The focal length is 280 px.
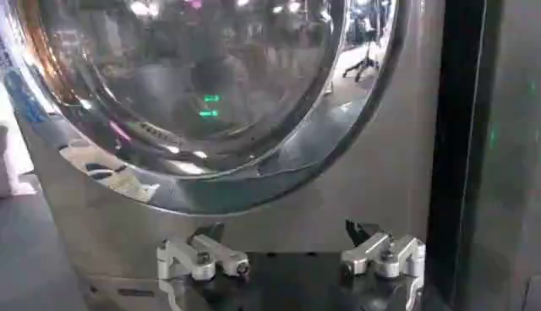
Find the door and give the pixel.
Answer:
(211,84)

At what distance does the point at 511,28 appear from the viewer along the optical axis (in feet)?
1.25

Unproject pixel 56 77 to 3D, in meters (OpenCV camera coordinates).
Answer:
(-0.378, -0.145, 0.480)

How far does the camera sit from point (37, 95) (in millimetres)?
473

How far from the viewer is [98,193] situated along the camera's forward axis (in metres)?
0.58

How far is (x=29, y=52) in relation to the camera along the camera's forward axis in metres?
0.46

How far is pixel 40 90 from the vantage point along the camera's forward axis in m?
0.47

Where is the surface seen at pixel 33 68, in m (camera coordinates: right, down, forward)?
(-0.403, -0.154, 0.464)

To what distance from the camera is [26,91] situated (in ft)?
1.55

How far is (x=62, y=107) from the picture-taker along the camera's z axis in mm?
484

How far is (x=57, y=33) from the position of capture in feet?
1.54
